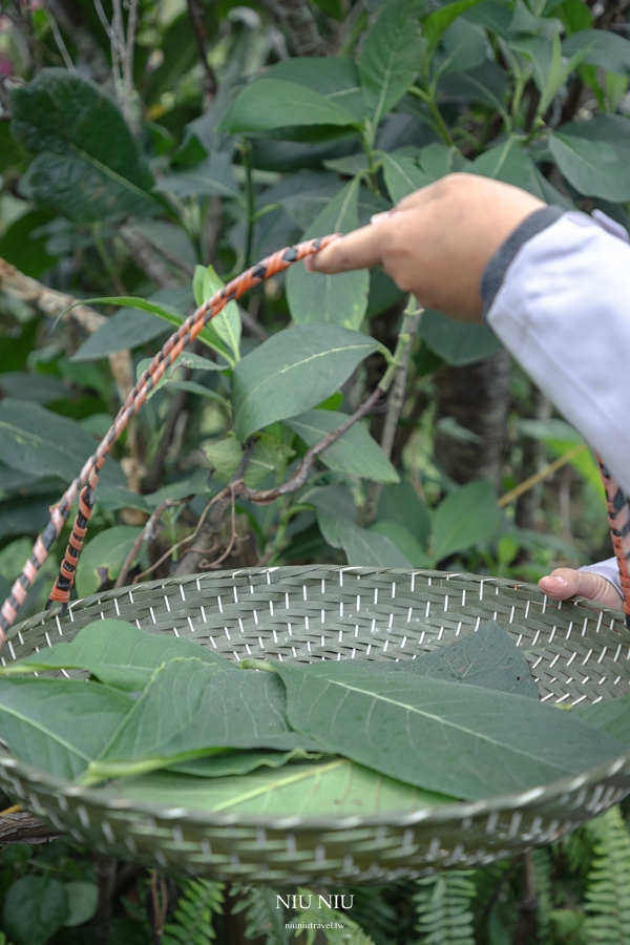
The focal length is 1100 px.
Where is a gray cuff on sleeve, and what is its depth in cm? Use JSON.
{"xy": [511, 251], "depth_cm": 70.9}
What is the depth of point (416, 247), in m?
0.761
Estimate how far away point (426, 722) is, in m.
0.833
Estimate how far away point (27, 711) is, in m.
0.827
